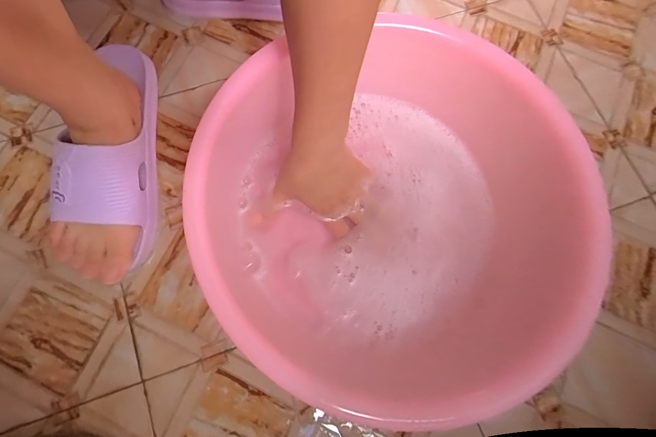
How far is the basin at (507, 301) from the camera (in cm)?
32.8
